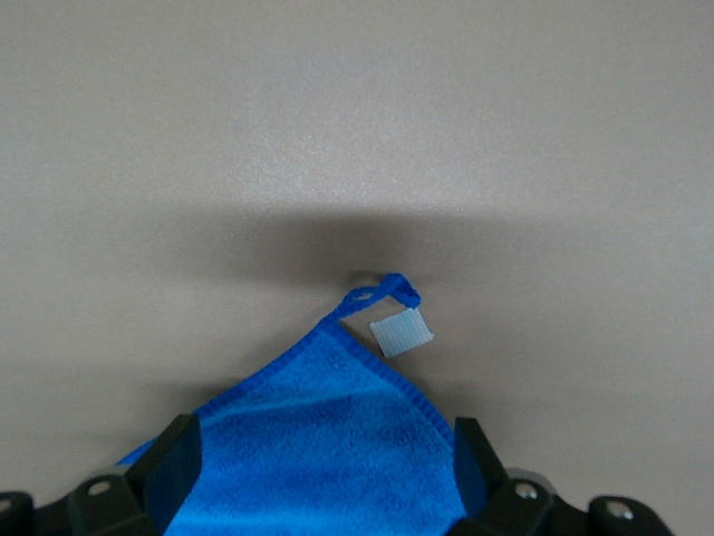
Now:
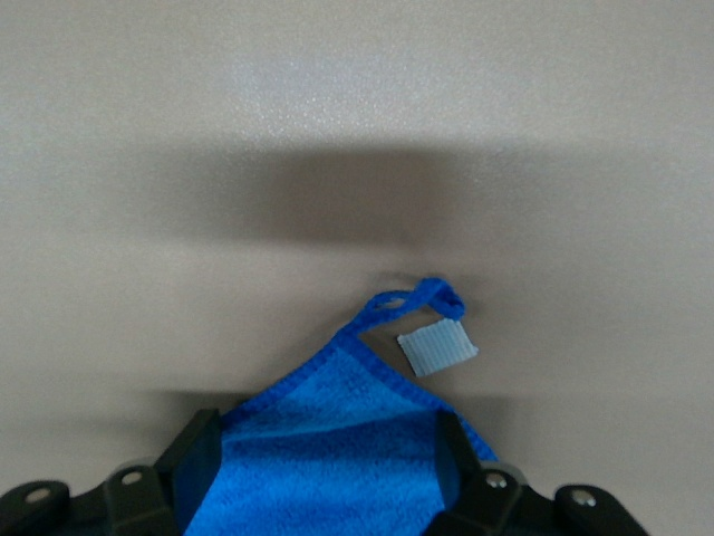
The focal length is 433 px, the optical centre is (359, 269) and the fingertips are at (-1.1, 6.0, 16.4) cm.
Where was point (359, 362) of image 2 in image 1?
[338, 342]
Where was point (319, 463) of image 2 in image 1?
[303, 432]
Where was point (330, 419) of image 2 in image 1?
[314, 391]
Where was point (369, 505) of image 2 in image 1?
[344, 470]
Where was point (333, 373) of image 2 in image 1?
[317, 351]
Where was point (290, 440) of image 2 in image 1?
[279, 412]
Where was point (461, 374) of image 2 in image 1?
[422, 356]
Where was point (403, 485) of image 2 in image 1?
[372, 452]
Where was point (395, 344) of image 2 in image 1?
[367, 329]
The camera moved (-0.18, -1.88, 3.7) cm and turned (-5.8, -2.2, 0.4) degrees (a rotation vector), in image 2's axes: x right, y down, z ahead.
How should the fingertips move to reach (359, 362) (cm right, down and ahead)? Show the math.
Same point in image 1: (338, 342)
Lens distortion: small
Corrected for the turn = (338, 342) rotated by (5.8, 2.2, -0.4) degrees = (355, 298)
Parallax in y = 298 - 362 = -64 px
Pixels from centre = 298 - 269 = 29 px
Depth = (focal length * move down - pixels from centre * move ahead) / parallax = (433 * (-1.88) - 29 * 3.7) / (-64) = (-814.04 - 107.3) / (-64) = -921.34 / (-64) = 14.4 cm
Right of the camera = (x - centre x) * depth / focal length = (359 - 359) * 14.4 / 433 = 0.0 cm
Down from the camera = (y - centre y) * depth / focal length = (362 - 269) * 14.4 / 433 = 3.1 cm
Offset = (right, down, depth) - fingertips = (0.0, 3.1, 14.4) - (-1.1, 6.0, 16.4) = (1.1, -2.9, -2.0) cm
Between the fingers? no
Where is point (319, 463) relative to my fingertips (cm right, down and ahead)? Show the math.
Same point in image 1: (303, 432)
Lens distortion: small
Corrected for the turn = (303, 432) rotated by (5.8, 2.2, -0.4) degrees = (322, 383)
Parallax in y = 383 - 463 = -80 px
Pixels from centre = 383 - 269 = 114 px
Depth = (focal length * move down - pixels from centre * move ahead) / parallax = (433 * (-1.88) - 114 * 3.7) / (-80) = (-814.04 - 421.8) / (-80) = -1235.84 / (-80) = 15.4 cm
Right of the camera = (x - centre x) * depth / focal length = (319 - 359) * 15.4 / 433 = -1.4 cm
Down from the camera = (y - centre y) * depth / focal length = (463 - 269) * 15.4 / 433 = 6.9 cm
Offset = (right, down, depth) - fingertips = (-1.4, 6.9, 15.4) - (-1.1, 6.0, 16.4) = (-0.3, 0.9, -1.0) cm
Between the fingers? yes
